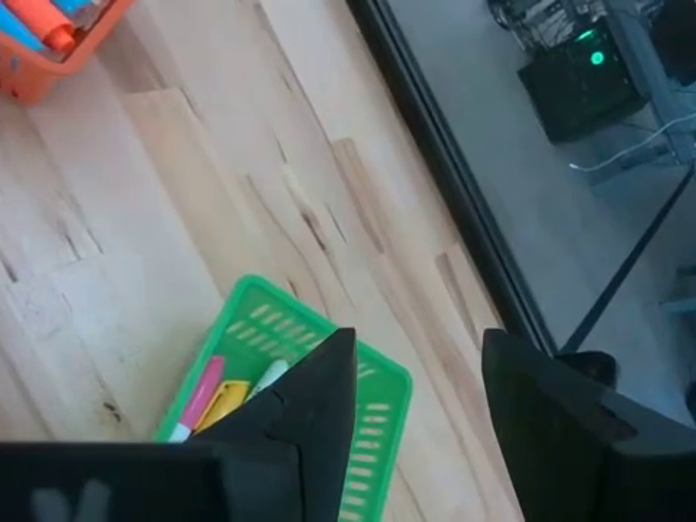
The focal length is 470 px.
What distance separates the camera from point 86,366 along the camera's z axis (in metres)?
0.219

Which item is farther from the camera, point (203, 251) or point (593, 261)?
point (593, 261)

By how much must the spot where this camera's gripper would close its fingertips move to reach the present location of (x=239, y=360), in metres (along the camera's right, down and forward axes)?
(-0.074, 0.034, 0.146)

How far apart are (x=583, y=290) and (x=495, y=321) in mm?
2175

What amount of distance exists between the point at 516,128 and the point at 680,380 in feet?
6.207

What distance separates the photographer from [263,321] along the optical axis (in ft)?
0.765

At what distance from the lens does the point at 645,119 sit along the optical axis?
2537 millimetres

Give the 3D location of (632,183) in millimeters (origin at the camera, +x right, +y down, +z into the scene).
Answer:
(1960, -534, 3104)

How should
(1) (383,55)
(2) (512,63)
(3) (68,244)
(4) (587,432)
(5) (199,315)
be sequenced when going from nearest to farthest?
(4) (587,432) → (3) (68,244) → (5) (199,315) → (1) (383,55) → (2) (512,63)

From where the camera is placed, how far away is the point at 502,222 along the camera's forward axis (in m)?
2.025

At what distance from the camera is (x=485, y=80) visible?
2270 mm

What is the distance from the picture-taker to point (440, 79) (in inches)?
80.24

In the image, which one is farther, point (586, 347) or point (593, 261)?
point (593, 261)

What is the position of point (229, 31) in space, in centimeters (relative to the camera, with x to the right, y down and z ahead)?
(-7.9, -15.5, 32.2)

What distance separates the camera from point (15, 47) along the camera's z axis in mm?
184

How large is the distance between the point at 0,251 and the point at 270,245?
0.434ft

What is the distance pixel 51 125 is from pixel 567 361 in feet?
1.541

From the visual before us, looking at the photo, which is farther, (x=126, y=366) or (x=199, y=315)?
(x=199, y=315)

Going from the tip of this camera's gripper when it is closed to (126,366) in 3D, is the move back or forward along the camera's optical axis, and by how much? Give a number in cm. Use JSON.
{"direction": "forward", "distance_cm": 12.0}

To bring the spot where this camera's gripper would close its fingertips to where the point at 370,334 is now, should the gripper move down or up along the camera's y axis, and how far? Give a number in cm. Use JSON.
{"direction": "down", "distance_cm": 3.1}

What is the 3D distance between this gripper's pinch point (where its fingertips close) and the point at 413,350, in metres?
0.242

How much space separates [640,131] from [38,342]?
3215mm

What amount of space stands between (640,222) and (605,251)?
675 millimetres

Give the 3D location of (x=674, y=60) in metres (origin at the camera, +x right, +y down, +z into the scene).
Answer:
(1.644, -1.011, 2.251)

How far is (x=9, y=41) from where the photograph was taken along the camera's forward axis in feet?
0.605

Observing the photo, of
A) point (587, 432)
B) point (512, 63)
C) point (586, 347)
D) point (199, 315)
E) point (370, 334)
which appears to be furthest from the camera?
point (512, 63)

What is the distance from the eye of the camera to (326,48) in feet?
1.234
